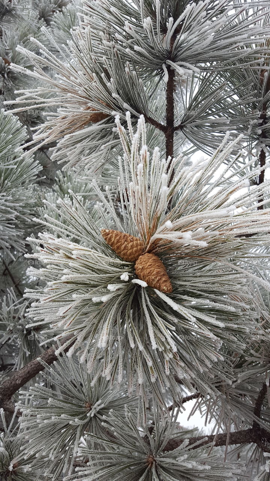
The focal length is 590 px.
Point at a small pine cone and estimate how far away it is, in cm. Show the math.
Location: (123, 244)
Endpoints: (101, 230), (141, 255)
Size in pixels = sqrt((141 - 101)^2 + (255 - 230)^2) = 47 px
True size ≈ 5.0 cm
Depth = focal length * true size / size in pixels = 590 * 5.0 / 47 = 62.8 cm
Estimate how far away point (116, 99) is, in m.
0.734
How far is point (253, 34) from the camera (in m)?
0.722
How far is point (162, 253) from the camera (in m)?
0.645
